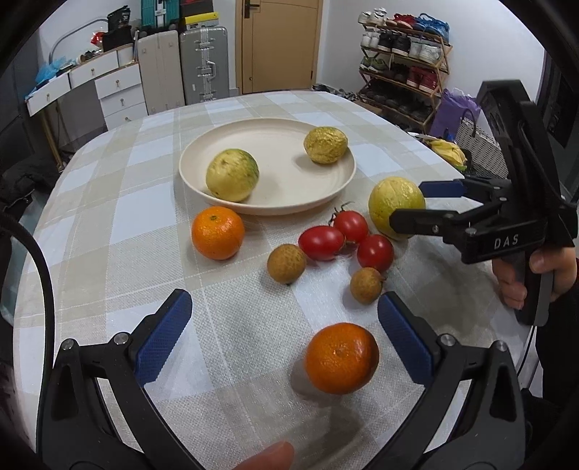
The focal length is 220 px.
1. How far is pixel (321, 118) from me, looking through this camera?
approximately 38.6 centimeters
2. Measured from the camera, is pixel (356, 97) farther than pixel (112, 286)? Reply YES or NO.
YES
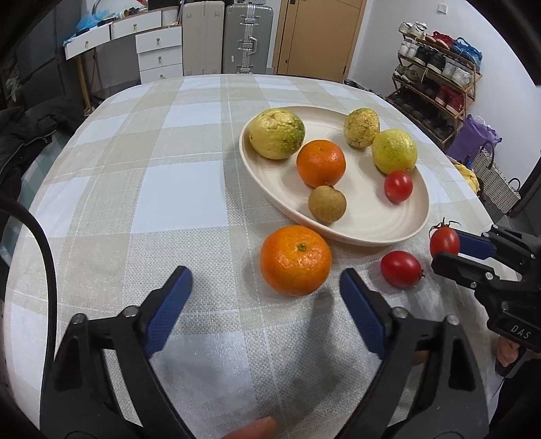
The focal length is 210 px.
3. How far is pixel (306, 334) from me, looking through this camera?
approximately 10.5 centimeters
4. Measured from the camera, is pixel (401, 253) farther than pixel (292, 282)? Reply YES or NO.
YES
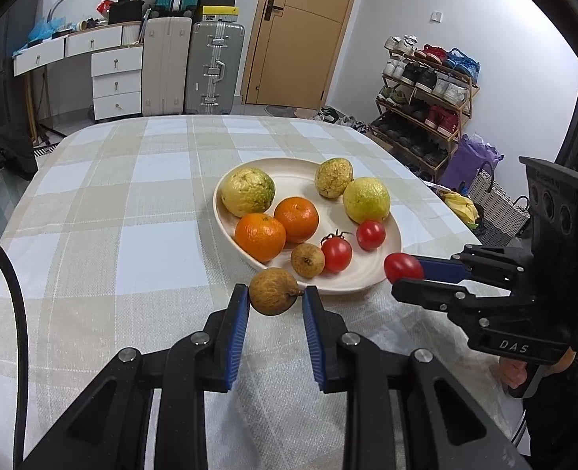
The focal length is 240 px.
5. How far is pixel (330, 430) from me, looking through this camera?
approximately 11.8 centimeters
6. Measured from the camera, is pixel (190, 71) farther than pixel (76, 308)? Reply YES or NO.
YES
